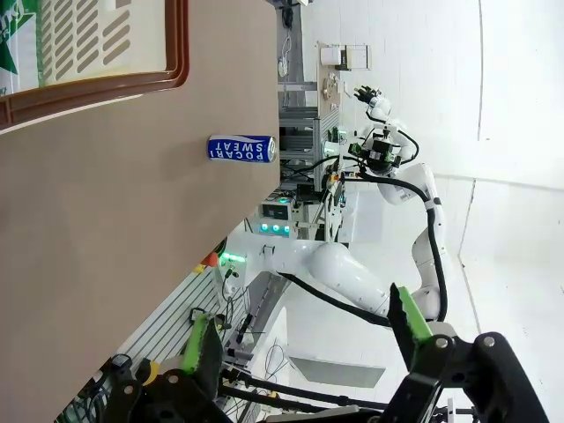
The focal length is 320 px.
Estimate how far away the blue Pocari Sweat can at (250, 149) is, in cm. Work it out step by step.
Real span ≈ 13.6 cm
Edges: (207, 149), (276, 149)
Span in the image = 276 - 207 = 69 px
Depth = focal length * real span / span in the image = 320 * 13.6 / 69 = 63.1 cm
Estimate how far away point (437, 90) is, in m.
3.654
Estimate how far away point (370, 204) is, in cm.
290.7
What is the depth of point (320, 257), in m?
0.883
